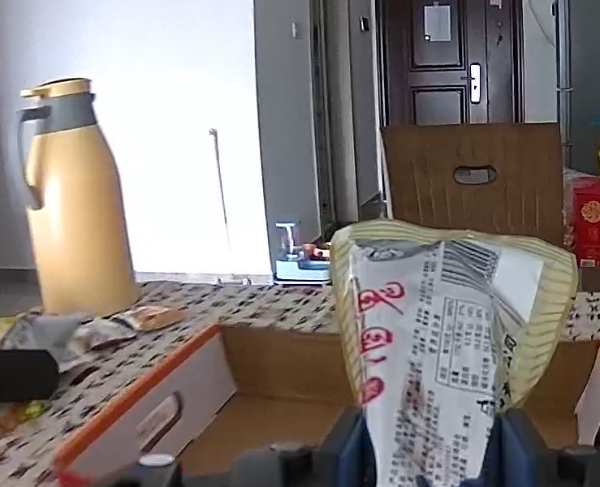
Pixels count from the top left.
<question>Tell me the distance from the viewpoint to the surface at x=485, y=137.</question>
<answer>1.26 metres</answer>
<question>What's the straight distance from the surface at x=558, y=268 over to the surface at x=382, y=1?</question>
<answer>5.03 metres</answer>
<question>Which one is less deep in the scene, the surface at x=383, y=260 or the surface at x=200, y=34?</question>
<answer>The surface at x=383, y=260</answer>
<question>depth of the surface at x=163, y=233</question>
<answer>3.28 metres</answer>
<question>Determine the distance from the surface at x=163, y=233 to the surface at x=485, y=137.</question>
<answer>2.33 metres</answer>
<question>Distance of the surface at x=558, y=268 from the lens?</question>
<answer>0.14 metres</answer>
<question>Is the surface at x=382, y=1 more distant from the camera than 3 metres? Return a boolean.</question>
<answer>True</answer>
